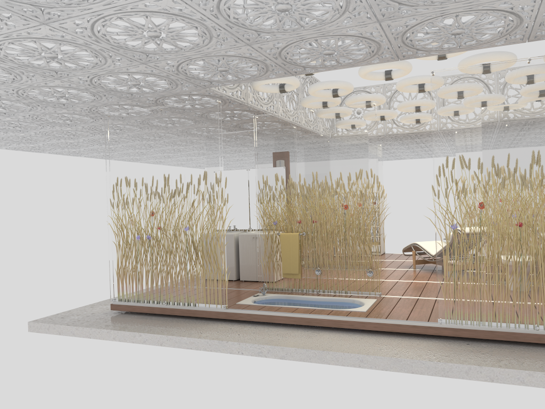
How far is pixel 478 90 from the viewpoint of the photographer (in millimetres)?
4674

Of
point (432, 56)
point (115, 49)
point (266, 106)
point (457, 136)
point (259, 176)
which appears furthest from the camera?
point (266, 106)

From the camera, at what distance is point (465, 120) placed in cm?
472

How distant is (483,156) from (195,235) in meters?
3.44

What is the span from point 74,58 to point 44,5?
1.26 meters

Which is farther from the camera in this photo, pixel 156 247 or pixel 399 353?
pixel 156 247

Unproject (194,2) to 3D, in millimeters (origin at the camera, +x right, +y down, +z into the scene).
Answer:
(-572, -1481, 3460)

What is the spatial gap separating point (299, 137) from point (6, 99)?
3.99 m

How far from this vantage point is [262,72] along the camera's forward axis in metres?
5.39

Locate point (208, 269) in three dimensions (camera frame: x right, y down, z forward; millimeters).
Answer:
(-798, 811, 5919)

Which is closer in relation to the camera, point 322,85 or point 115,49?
point 115,49

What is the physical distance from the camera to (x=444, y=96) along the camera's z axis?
4799 millimetres

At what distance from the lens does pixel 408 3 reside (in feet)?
11.8

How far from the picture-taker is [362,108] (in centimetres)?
638

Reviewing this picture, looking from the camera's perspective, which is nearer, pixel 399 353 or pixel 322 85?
pixel 399 353

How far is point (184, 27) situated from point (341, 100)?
814 cm

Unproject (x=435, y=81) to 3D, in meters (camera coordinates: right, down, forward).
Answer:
(1.66, -1.26, 4.83)

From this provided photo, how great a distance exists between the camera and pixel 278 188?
6.88m

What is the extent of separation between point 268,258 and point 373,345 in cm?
254

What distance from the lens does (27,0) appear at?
11.0 feet

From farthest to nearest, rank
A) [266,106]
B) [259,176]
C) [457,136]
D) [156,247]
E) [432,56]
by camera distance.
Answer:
[266,106] > [259,176] > [156,247] > [432,56] > [457,136]

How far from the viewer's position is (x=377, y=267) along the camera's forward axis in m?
6.34

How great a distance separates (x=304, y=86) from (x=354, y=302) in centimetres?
511
